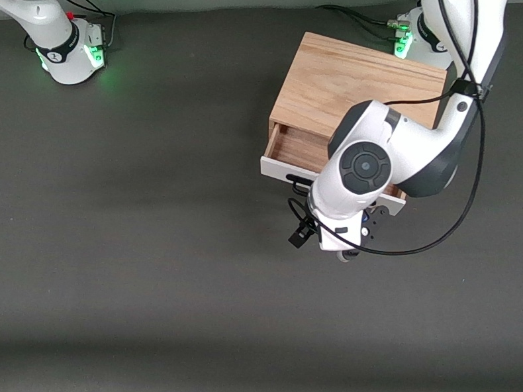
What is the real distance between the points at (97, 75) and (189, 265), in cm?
64.3
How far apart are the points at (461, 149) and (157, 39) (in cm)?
100.0
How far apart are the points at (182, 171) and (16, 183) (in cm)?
45.1
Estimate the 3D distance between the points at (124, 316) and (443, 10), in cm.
88.1
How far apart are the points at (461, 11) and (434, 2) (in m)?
0.039
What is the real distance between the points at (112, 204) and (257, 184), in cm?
38.3
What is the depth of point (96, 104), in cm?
123.9
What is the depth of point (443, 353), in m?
0.969
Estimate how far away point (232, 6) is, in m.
1.328
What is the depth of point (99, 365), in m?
0.991
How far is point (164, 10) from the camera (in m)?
1.351
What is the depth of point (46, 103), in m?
1.246
